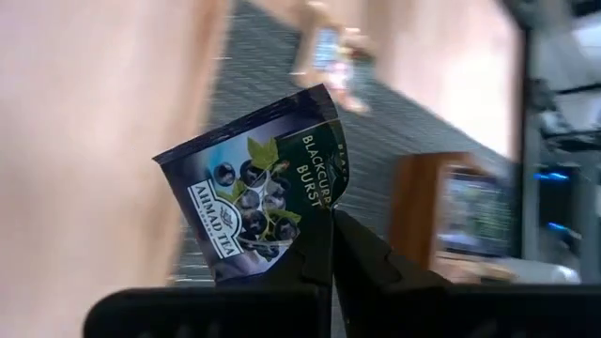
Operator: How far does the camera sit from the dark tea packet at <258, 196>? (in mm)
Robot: 120
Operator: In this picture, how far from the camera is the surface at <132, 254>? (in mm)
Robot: 154
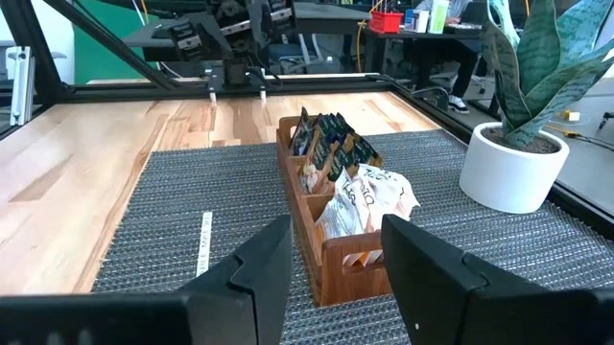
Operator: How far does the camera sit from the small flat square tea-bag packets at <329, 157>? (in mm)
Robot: 339
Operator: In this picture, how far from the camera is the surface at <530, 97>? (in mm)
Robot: 304
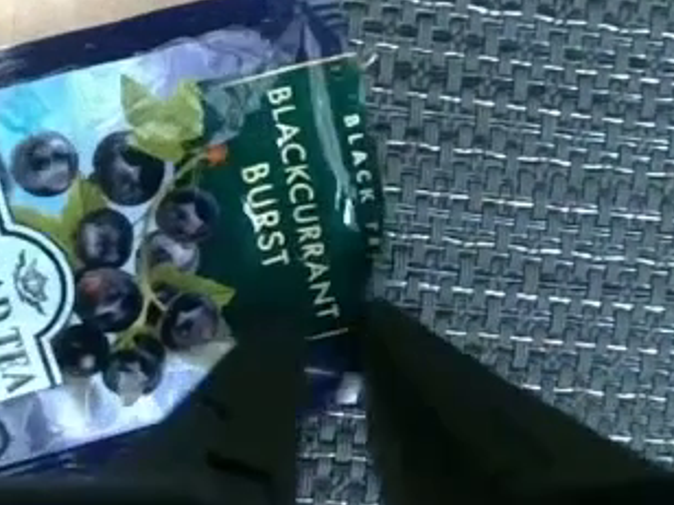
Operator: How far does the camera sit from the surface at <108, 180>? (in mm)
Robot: 94
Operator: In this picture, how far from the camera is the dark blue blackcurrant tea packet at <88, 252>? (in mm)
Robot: 95
